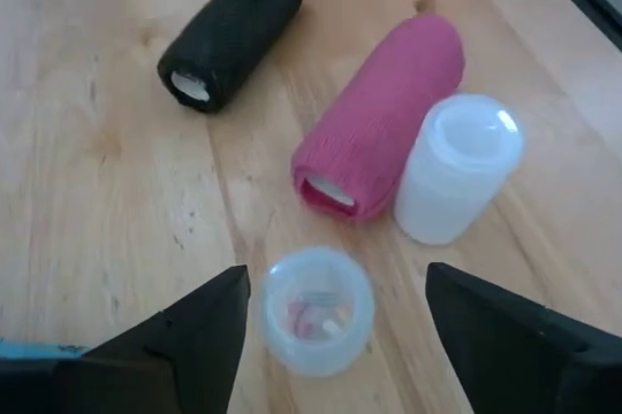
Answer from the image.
<question>Is the gripper more to the left than the white bottle seen at <467, 151> is?
[A] No
[B] Yes</question>
<answer>B</answer>
<question>how far in front of the tool tip is the white bottle seen at <467, 151>, along the approach</question>
<answer>2.0 cm</answer>
<question>Give the lateral move that would center the gripper on the pink roll seen at <349, 160>.</question>
<answer>0.7 cm to the right</answer>
<question>Looking at this frame, how far are the fingertips from the black roll seen at <215, 52>?
[A] 27.4 cm
[B] 57.1 cm
[C] 13.1 cm</question>
<answer>C</answer>
<question>depth of the pink roll seen at <349, 160>
[A] 14.5 cm
[B] 25.4 cm
[C] 8.2 cm
[D] 44.5 cm</question>
<answer>A</answer>
<question>Up or down, going by the wrist camera, to point the end effector at the white bottle seen at <467, 151>?
[A] up
[B] down</question>
<answer>A</answer>
